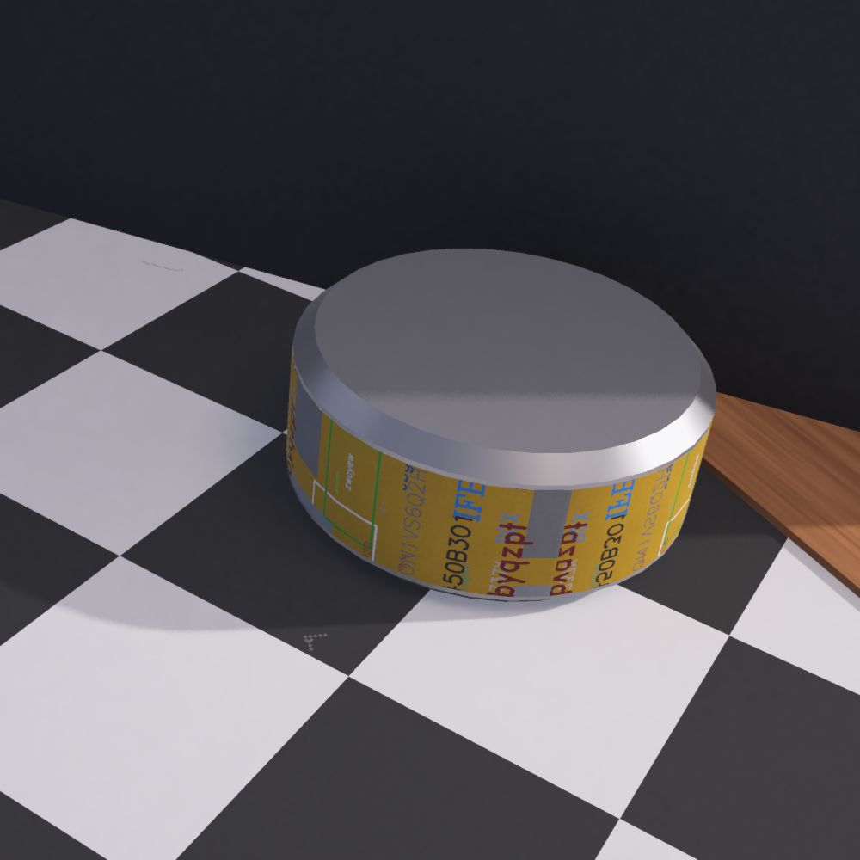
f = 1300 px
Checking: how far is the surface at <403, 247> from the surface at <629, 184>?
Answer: 60mm
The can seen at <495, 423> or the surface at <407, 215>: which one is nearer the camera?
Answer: the can seen at <495, 423>
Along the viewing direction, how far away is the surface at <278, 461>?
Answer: 275mm
